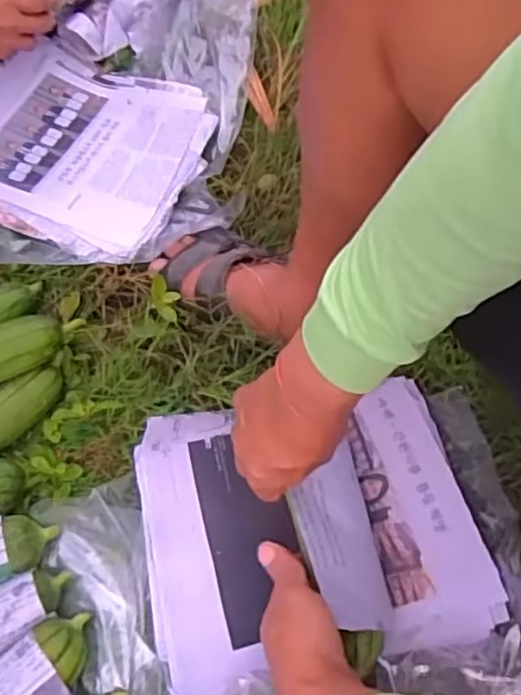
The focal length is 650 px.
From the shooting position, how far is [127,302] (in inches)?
26.54

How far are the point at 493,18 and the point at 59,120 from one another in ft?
2.013

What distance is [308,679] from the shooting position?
16.47 inches

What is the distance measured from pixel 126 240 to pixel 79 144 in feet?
0.531

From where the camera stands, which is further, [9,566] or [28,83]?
[28,83]

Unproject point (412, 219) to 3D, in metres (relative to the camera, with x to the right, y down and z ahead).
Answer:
(0.071, -0.060, 0.301)

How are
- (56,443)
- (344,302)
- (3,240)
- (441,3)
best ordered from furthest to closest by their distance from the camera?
1. (3,240)
2. (56,443)
3. (344,302)
4. (441,3)

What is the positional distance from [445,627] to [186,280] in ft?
1.302

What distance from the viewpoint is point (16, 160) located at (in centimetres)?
75.2

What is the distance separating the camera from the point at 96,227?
0.709m

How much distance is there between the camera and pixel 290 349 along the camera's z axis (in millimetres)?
431

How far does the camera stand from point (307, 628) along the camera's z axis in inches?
17.92

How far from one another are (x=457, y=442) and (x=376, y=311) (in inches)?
11.04

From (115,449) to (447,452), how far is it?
30.2 cm

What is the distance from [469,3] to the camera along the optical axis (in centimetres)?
29.9

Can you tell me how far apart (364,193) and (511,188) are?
14.2 cm

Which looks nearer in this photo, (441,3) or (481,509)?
(441,3)

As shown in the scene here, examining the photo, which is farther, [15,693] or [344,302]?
[15,693]

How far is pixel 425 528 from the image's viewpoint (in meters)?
0.590

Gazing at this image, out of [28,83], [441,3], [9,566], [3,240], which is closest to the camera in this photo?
[441,3]

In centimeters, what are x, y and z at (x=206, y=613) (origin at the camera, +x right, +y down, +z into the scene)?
(-4.6, 22.4, 56.1)

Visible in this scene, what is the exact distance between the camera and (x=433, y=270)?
316mm

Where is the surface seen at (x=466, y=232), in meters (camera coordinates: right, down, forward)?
(0.092, -0.051, 0.289)
